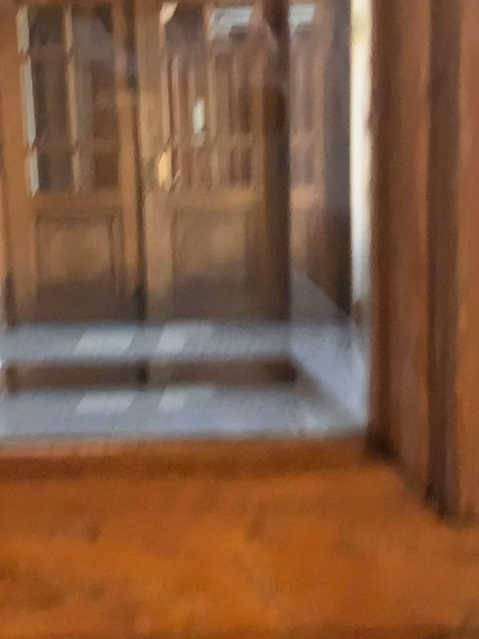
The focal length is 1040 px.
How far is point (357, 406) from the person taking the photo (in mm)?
316

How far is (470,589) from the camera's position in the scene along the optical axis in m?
0.26

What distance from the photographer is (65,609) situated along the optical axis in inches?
10.6

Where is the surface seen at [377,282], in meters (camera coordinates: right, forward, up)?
(0.03, 0.27, 0.01)

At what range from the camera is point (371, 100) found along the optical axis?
0.26 m

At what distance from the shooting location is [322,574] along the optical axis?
0.27 metres

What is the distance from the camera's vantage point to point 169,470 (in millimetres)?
275

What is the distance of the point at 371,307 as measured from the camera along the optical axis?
0.88 ft

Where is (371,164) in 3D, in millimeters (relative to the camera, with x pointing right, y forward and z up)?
(33, 257, 38)

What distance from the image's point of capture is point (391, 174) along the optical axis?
0.26 m

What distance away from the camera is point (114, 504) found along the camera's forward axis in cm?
28
